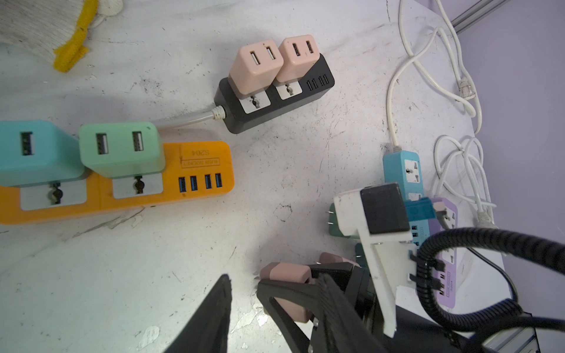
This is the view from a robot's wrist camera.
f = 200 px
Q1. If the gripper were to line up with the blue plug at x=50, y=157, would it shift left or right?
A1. Aligning the TCP with the blue plug at x=50, y=157 requires a shift to the left.

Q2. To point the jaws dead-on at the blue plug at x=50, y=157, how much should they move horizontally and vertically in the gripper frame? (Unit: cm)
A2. The sideways and vertical offset from the gripper's axis to the blue plug at x=50, y=157 is 12.3 cm left and 4.7 cm up.

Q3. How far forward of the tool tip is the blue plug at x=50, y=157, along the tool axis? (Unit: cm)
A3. The approach-axis offset between the TCP and the blue plug at x=50, y=157 is 4.0 cm.

